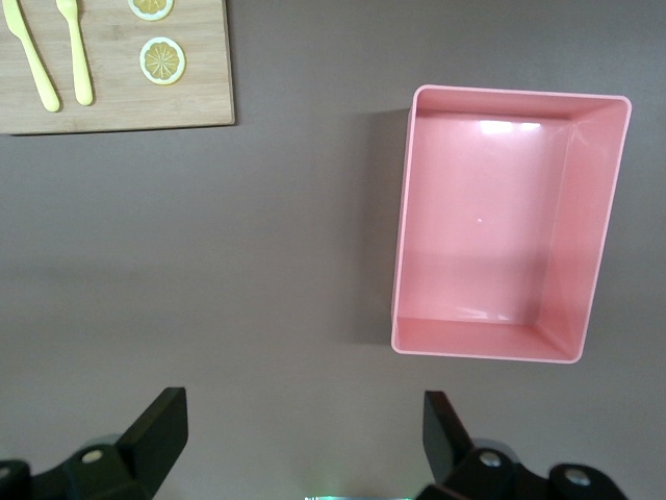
[request] What's the depth to the cutting board at column 156, row 103 (mm)?
[reply] Looking through the camera, the cutting board at column 156, row 103 is about 538 millimeters away.
[request] What's the depth to the bin at column 593, row 229 (mm)?
[reply] Looking through the camera, the bin at column 593, row 229 is about 485 millimeters away.
[request] What's the depth to point column 539, row 444 (mm)?
[reply] Looking through the camera, point column 539, row 444 is about 632 millimeters away.
[request] What's the depth to point column 542, row 254 (mm)?
[reply] Looking through the camera, point column 542, row 254 is about 570 millimeters away.
[request] What's the depth to point column 285, row 433 (mm)?
[reply] Looking through the camera, point column 285, row 433 is about 646 millimeters away.
[request] What's the depth to point column 412, row 169 (mm)?
[reply] Looking through the camera, point column 412, row 169 is about 550 millimeters away.
[request] Could you estimate how far point column 558, row 161 is from the camera (mm)?
[reply] In this image, the depth of point column 558, row 161 is roughly 543 millimeters.
[request] How much distance separates the camera from point column 357, row 369 (mm)?
[reply] From the viewpoint of this photo, point column 357, row 369 is 617 millimeters away.
